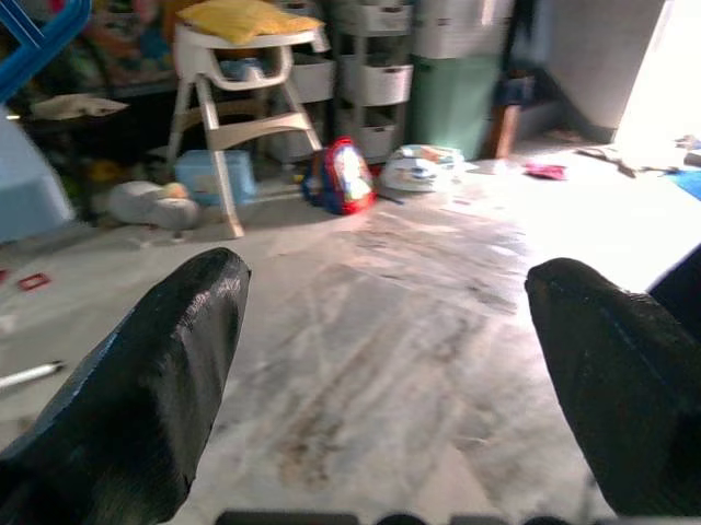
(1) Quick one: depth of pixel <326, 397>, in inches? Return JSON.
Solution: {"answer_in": 40.9}
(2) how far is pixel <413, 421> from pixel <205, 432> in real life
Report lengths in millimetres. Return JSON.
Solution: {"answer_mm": 983}
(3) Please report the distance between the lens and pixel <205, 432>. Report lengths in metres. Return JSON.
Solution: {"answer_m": 0.080}
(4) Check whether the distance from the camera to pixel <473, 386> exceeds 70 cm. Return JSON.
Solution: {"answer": true}
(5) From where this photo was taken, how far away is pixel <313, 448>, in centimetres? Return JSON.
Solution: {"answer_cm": 93.1}
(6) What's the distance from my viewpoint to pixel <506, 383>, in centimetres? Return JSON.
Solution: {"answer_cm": 108.4}
